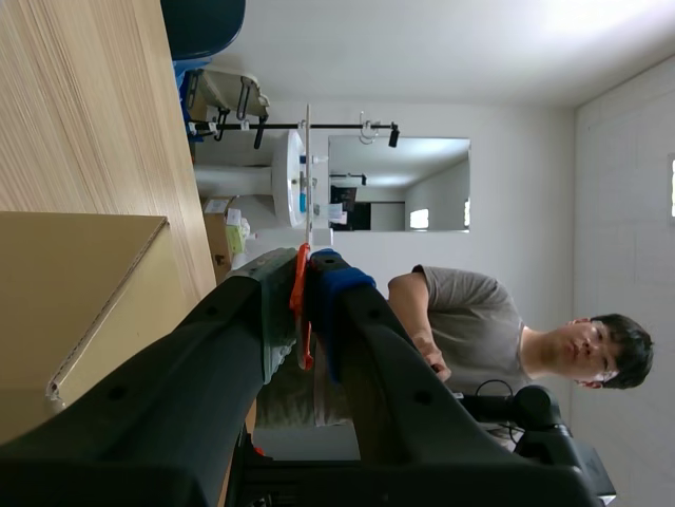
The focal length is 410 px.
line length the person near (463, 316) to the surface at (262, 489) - 62.4 cm
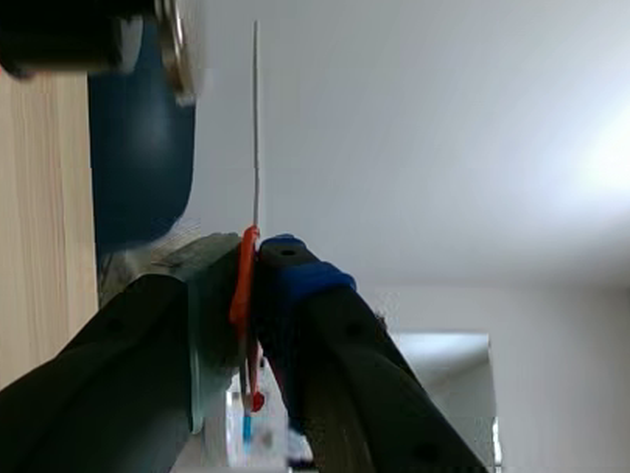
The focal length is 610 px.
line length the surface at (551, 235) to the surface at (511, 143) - 63.4 cm
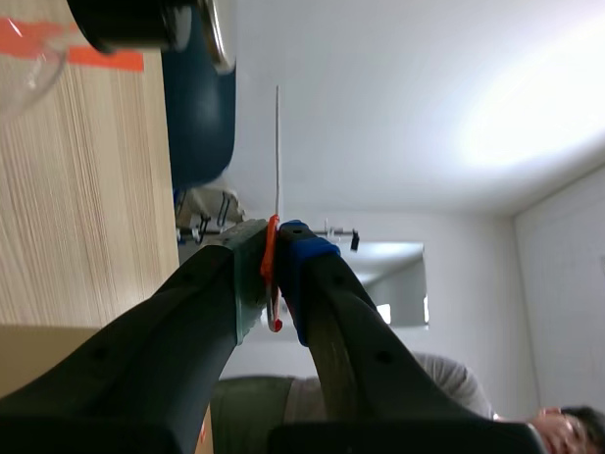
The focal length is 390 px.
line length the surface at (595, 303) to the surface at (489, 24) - 152.0 cm
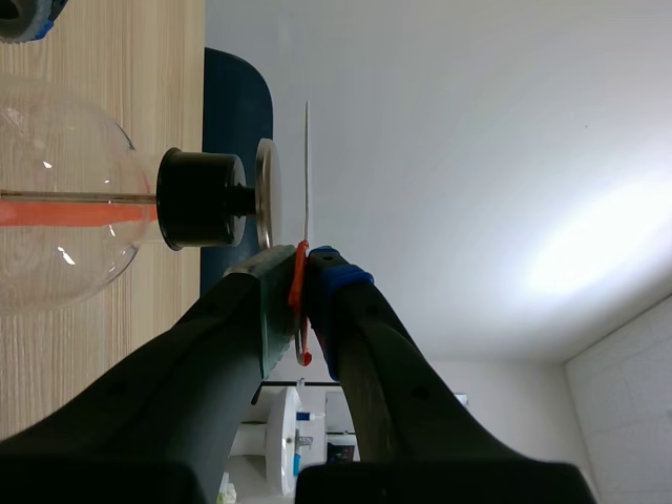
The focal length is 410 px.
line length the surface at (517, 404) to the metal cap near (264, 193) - 262.0 cm
